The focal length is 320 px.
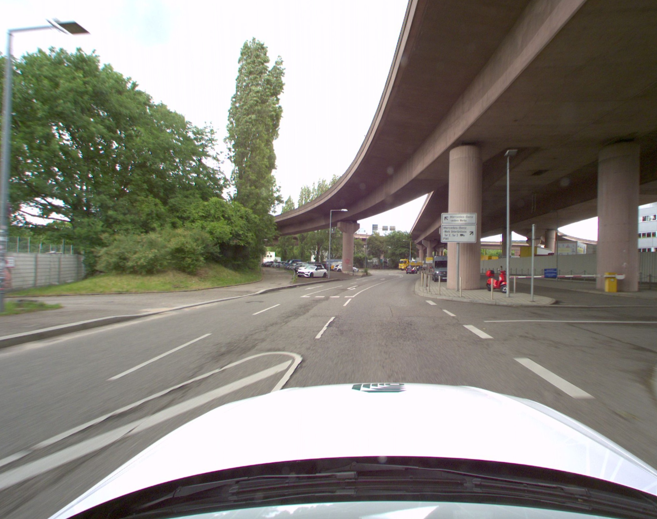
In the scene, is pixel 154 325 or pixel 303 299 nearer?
pixel 154 325

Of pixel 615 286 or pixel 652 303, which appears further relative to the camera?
pixel 615 286

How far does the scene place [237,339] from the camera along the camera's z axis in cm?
729

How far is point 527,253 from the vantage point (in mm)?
46426

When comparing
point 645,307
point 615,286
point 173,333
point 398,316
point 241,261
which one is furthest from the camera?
point 241,261

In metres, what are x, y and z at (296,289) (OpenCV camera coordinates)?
(-2.12, 2.12, 23.59)

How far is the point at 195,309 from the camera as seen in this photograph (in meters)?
12.8

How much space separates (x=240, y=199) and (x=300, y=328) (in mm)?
28024

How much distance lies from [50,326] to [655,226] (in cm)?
10421

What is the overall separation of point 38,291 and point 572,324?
906 inches

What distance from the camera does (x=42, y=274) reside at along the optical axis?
66.0ft

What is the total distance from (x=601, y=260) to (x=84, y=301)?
26556mm

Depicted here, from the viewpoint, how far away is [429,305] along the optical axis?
12279mm

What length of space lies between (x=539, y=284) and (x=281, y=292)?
64.7 feet

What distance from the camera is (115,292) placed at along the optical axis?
1811 cm

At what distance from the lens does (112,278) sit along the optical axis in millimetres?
20052

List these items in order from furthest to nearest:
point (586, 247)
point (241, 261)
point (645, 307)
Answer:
point (586, 247) > point (241, 261) > point (645, 307)

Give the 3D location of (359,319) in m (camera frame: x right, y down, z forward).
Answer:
(0.95, 1.74, 9.33)

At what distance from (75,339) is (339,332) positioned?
5.78m

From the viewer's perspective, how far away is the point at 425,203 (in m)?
56.7

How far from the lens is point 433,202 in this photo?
173 ft

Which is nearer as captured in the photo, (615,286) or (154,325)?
(154,325)

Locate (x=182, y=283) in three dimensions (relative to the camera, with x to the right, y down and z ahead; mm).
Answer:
(-8556, 1454, 20670)
